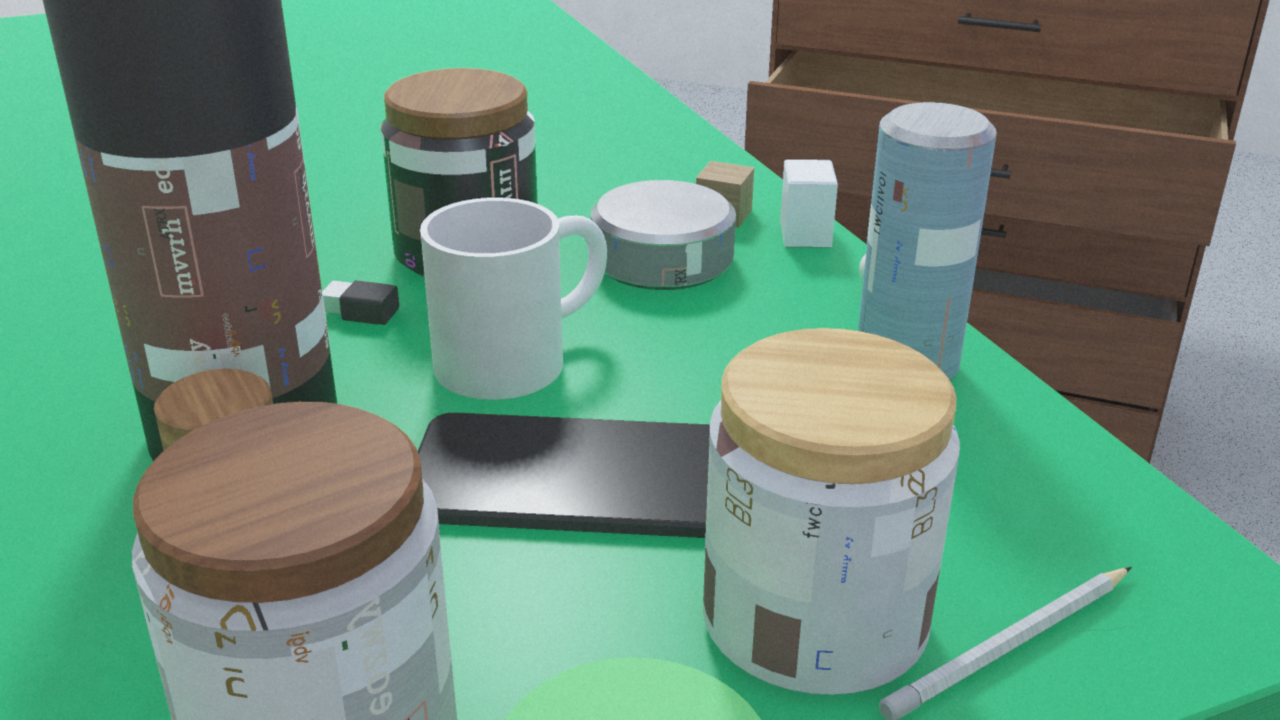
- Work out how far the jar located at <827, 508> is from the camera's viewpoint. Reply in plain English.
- Approximately 41.3 cm.
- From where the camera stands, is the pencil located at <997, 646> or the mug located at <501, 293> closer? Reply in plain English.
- The pencil, by the look of it.
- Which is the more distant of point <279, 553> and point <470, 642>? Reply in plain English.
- Point <470, 642>, I'd say.
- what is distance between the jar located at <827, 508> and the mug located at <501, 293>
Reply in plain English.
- Roughly 24.0 cm.
